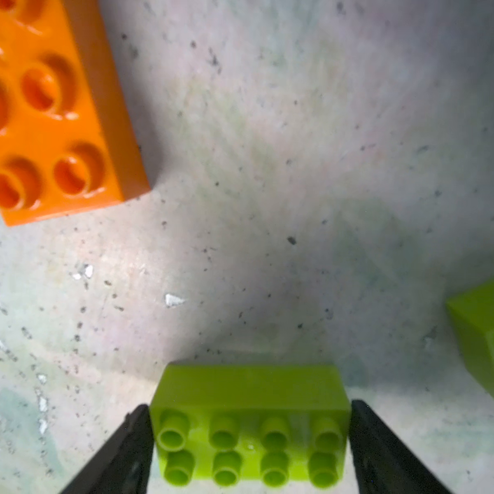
Say whether the arm needs to shift left or right to align with the orange brick @ column 22, row 59.
left
Find the depth of the orange brick @ column 22, row 59. I need it in centimetres. Leave out the unit.
5.8
What is the separation between the fingertips and the lime plastic brick @ column 244, row 422 (centimetres)? Leave out the unit.
0.9
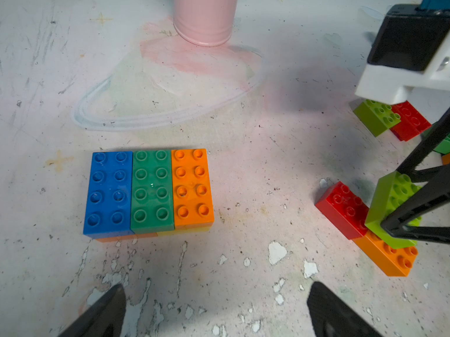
Say whether the arm needs to shift left or right to align with the green brick @ column 152, row 179.
left
Find the depth of the green brick @ column 152, row 179. I need it in centimetres. Leave out the unit.
16.4
What is the separation between the fingertips and the built block @ column 193, row 207 (centimetres)? Leave out the unit.
7.2
